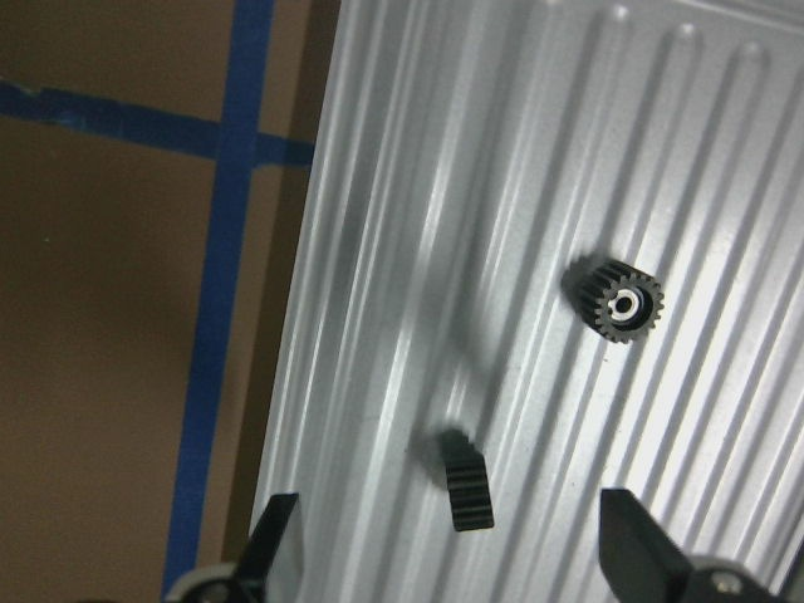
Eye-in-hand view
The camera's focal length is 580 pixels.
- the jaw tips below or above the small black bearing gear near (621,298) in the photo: below
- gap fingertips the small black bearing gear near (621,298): 8 cm
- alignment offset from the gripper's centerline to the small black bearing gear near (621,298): right by 5 cm; up by 6 cm
